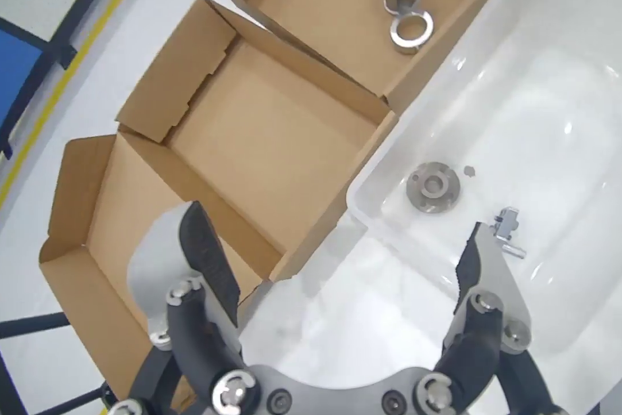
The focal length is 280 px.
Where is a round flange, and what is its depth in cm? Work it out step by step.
Position in the image: (433, 184)
Edge pixels: (406, 187), (460, 187)
Apparent span = 460 − 406 = 54 px
Physical span ≈ 5.5 cm
Distance from the camera = focal length × physical span / apparent span = 280 × 5.5 / 54 = 28.5 cm
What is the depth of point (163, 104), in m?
0.37
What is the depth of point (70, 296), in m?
0.36
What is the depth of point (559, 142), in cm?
27.0
